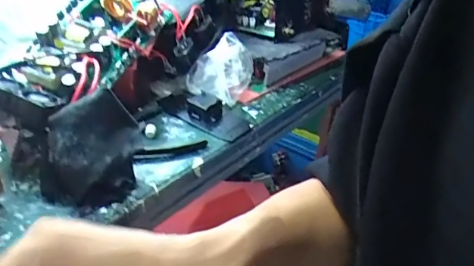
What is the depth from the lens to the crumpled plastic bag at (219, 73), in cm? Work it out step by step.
Opposite edges: (234, 33), (189, 92)
Actual size across the line of sight ~ 10.2 cm
Size in the image = sqrt((234 - 189)**2 + (92 - 33)**2) = 74 px
Focal length ~ 430 px
Depth = focal length * actual size / size in the image = 430 * 10.2 / 74 = 59.3 cm
